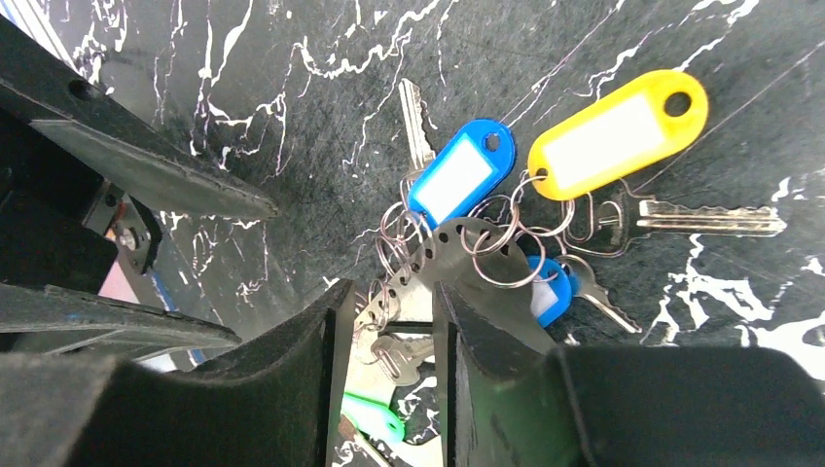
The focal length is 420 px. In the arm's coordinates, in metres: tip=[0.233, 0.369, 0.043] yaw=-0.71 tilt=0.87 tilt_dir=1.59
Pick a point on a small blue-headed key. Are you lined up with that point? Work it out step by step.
Small blue-headed key: pixel (474, 162)
Going straight down, the gripper lands at: (425, 271)
Offset right in the image ≈ 0.021 m
Offset up in the image ≈ 0.043 m
Image right, in the arm's axes = (cos(yaw), sin(yaw)) = (cos(-0.71), sin(-0.71)) = (0.758, -0.652)
Image up, in the arm's axes = (-sin(yaw), cos(yaw)) = (0.652, 0.758)
Move = offset right · image right + offset up · image up = 0.021 · (0.758, -0.652) + 0.043 · (0.652, 0.758) = (0.044, 0.019) m
Target = tip + move = (0.233, 0.369) + (0.044, 0.019) = (0.277, 0.388) m
Distance to move = √(0.044² + 0.019²) = 0.048 m
Lined up (within 0.02 m)? 0.048 ≥ 0.02, so no
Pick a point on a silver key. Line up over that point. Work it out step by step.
Silver key: pixel (591, 292)
Going straight down, the gripper lands at: (425, 271)
Offset right in the image ≈ 0.061 m
Offset up in the image ≈ 0.005 m, ignoring height (the point only appears below the landing spot because of the viewpoint)
Image right, in the arm's axes = (cos(yaw), sin(yaw)) = (cos(-0.71), sin(-0.71)) = (0.758, -0.652)
Image up, in the arm's axes = (-sin(yaw), cos(yaw)) = (0.652, 0.758)
Move = offset right · image right + offset up · image up = 0.061 · (0.758, -0.652) + 0.005 · (0.652, 0.758) = (0.049, -0.036) m
Target = tip + move = (0.233, 0.369) + (0.049, -0.036) = (0.282, 0.333) m
Distance to move = √(0.049² + (-0.036)²) = 0.061 m
Lined up before the move (within 0.02 m)? 0.061 ≥ 0.02, so no
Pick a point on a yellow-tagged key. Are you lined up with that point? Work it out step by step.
Yellow-tagged key: pixel (623, 133)
Going straight down, the gripper lands at: (425, 271)
Offset right in the image ≈ 0.066 m
Offset up in the image ≈ 0.053 m
Image right, in the arm's axes = (cos(yaw), sin(yaw)) = (cos(-0.71), sin(-0.71)) = (0.758, -0.652)
Image up, in the arm's axes = (-sin(yaw), cos(yaw)) = (0.652, 0.758)
Move = offset right · image right + offset up · image up = 0.066 · (0.758, -0.652) + 0.053 · (0.652, 0.758) = (0.085, -0.003) m
Target = tip + move = (0.233, 0.369) + (0.085, -0.003) = (0.318, 0.366) m
Distance to move = √(0.085² + (-0.003)²) = 0.085 m
Lined up (within 0.02 m)? 0.085 ≥ 0.02, so no
